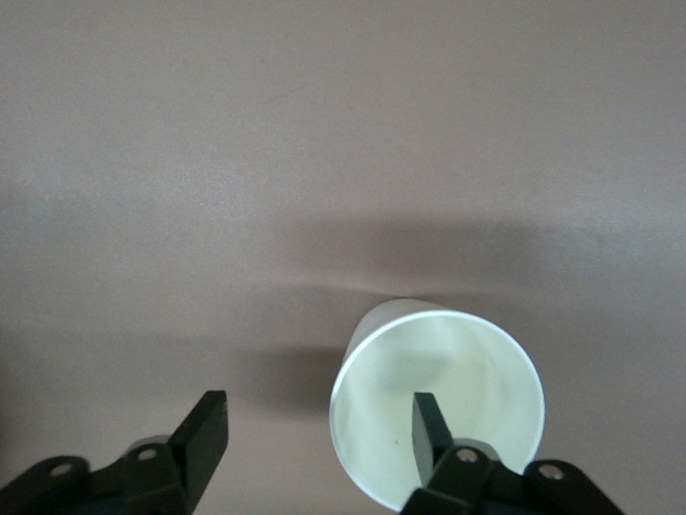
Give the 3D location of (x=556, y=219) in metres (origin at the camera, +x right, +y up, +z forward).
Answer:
(0.116, 0.021, 0.228)

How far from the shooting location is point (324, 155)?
224mm

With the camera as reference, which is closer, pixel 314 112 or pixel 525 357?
pixel 525 357

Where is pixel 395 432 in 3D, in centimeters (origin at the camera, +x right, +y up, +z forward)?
(2.4, -8.0, 19.1)

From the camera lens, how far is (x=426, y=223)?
22.8 centimetres

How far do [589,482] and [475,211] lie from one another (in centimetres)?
15.0

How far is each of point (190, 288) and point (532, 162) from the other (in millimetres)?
196

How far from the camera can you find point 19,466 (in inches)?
9.28

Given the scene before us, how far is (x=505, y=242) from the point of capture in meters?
0.229

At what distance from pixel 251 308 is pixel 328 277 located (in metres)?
0.045

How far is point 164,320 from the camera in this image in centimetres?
23.0

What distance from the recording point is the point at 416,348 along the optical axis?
0.712ft

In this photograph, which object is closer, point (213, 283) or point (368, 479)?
point (368, 479)

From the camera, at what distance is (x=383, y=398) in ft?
0.700

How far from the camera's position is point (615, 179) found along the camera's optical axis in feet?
0.745

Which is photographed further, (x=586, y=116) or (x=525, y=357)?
(x=586, y=116)

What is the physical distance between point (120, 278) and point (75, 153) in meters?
0.069

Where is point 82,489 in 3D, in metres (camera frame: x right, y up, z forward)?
(-0.065, -0.058, 0.104)

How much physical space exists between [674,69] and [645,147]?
42 mm

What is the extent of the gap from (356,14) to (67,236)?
0.631 feet

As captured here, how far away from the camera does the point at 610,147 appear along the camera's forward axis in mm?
226
